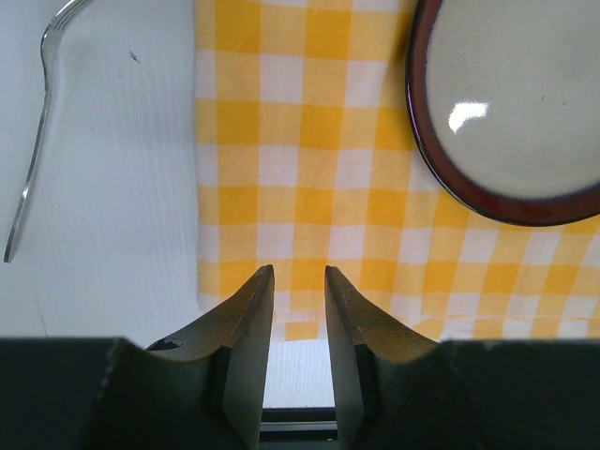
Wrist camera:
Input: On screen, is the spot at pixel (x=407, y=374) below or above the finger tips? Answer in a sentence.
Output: In the 2D image, the spot at pixel (x=407, y=374) is below the finger tips.
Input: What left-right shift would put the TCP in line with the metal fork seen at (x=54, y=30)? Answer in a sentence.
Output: Measured sideways from the fingers, the position of the metal fork seen at (x=54, y=30) is 13.2 centimetres left.
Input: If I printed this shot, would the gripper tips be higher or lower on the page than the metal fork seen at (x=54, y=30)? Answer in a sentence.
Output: The gripper tips are lower in the shot.
